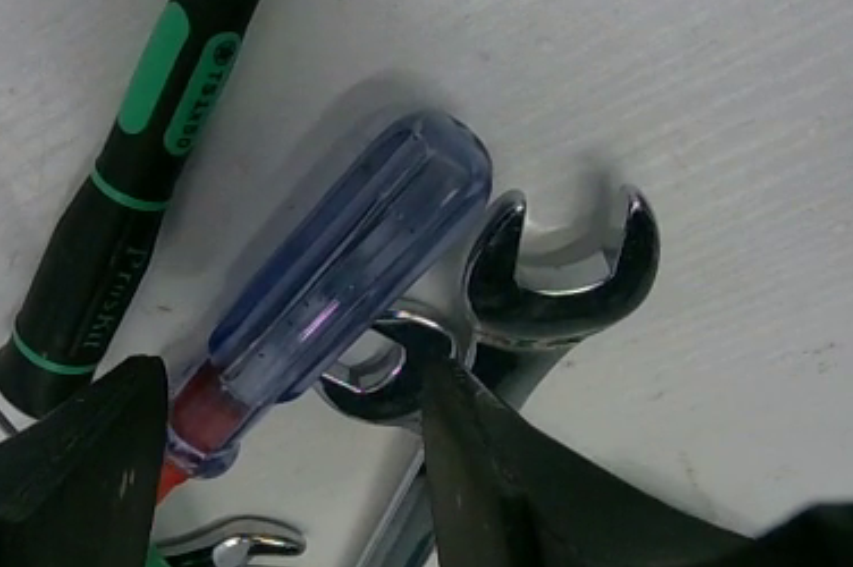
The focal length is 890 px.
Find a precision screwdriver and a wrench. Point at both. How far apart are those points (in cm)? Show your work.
Precision screwdriver: at (100, 248), depth ≈ 14.0 cm
Wrench: at (212, 559), depth ≈ 20.6 cm
Gap in the image plane ≈ 7.1 cm
Depth gap = 20.6 − 14.0 = 6.6 cm
Straight-line distance = √(gap in the image plane² + depth gap²) = √(7.1² + 6.6²) = 9.7 cm
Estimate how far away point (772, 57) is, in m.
0.143
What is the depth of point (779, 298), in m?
0.174
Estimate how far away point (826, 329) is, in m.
0.180
